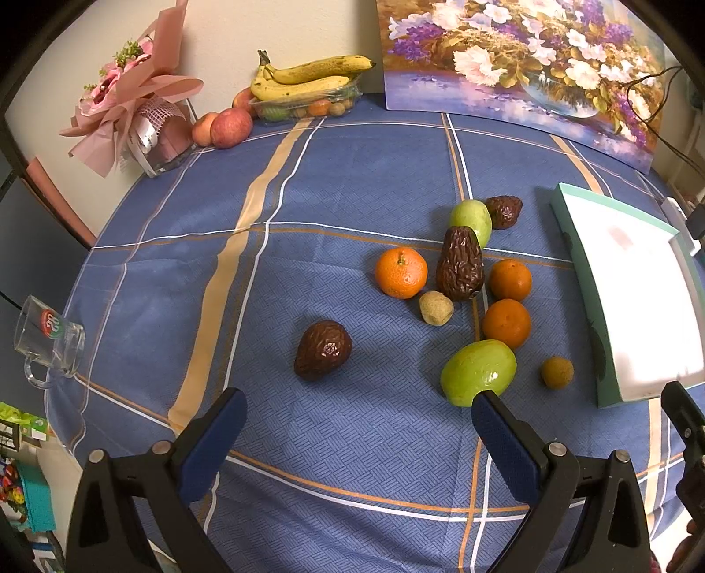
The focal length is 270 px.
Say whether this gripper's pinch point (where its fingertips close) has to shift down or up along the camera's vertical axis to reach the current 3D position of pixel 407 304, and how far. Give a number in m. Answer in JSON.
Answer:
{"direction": "up", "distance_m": 0.039}

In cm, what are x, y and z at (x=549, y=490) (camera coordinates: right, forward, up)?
(5.0, 4.5, -4.7)

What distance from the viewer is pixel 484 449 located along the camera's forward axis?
150 millimetres

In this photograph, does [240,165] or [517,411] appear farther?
[240,165]

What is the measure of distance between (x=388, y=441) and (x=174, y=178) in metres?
0.509

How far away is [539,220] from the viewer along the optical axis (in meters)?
0.227

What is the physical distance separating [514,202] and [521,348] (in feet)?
0.458

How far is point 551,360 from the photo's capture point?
0.509ft

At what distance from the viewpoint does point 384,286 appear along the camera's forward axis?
7.65 inches

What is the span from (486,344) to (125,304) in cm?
37.9

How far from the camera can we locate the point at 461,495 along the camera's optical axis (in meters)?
0.138

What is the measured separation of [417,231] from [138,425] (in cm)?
32.4

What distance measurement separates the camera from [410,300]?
20.5 centimetres

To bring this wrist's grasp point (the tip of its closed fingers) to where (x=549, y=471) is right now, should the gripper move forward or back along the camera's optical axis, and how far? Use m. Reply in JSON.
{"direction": "back", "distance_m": 0.077}

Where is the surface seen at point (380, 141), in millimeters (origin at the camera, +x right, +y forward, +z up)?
(31, 304, 219)

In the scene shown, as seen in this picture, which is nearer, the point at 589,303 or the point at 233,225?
the point at 589,303

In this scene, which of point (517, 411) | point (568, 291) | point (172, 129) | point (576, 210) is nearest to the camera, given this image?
point (517, 411)

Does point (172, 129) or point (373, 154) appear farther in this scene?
point (172, 129)

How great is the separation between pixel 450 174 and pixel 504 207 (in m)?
0.086

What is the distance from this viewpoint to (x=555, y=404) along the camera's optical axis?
154mm

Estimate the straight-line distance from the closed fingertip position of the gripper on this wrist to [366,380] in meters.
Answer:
0.055

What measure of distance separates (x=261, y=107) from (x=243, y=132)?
5.4cm

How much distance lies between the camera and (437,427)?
16.2cm

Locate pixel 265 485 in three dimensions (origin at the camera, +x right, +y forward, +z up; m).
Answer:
(-0.064, 0.154, -0.123)

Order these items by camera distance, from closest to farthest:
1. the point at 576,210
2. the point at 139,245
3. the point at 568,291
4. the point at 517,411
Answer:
the point at 517,411
the point at 568,291
the point at 576,210
the point at 139,245

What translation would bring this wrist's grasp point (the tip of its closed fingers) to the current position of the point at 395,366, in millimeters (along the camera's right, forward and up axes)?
(27, 54, -4)

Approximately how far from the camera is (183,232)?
0.916ft
